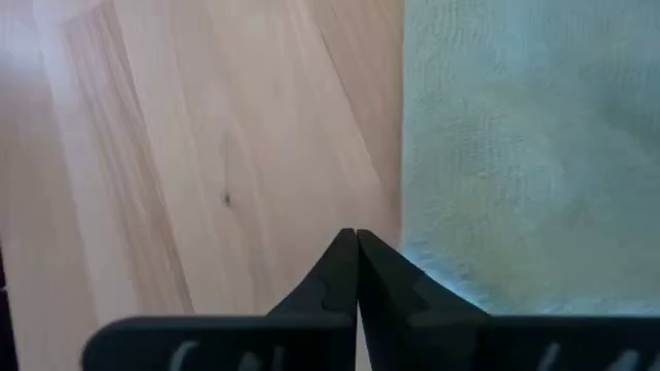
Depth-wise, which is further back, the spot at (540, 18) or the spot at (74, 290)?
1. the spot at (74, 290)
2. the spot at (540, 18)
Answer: 1.
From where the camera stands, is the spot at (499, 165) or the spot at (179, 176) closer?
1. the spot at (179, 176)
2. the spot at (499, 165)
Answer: 2.
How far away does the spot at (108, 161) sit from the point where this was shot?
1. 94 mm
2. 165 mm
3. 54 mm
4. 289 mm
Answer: 2.
